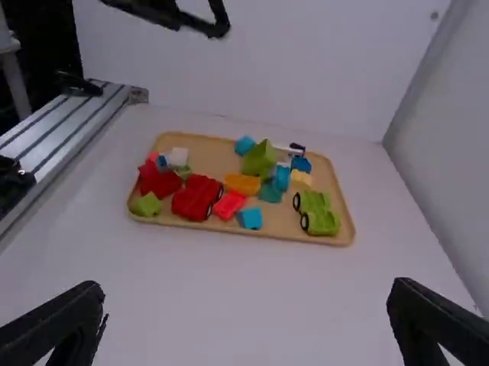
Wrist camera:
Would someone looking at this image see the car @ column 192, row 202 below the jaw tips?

No.

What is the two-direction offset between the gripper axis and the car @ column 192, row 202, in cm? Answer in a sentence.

It's 8.5 cm left and 15.6 cm down in the gripper's frame.

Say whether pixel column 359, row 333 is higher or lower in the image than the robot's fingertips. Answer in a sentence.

In the image, pixel column 359, row 333 appears lower than the robot's fingertips.

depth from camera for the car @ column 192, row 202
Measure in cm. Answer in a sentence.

Seen from the camera, the car @ column 192, row 202 lies at a depth of 47.2 cm.

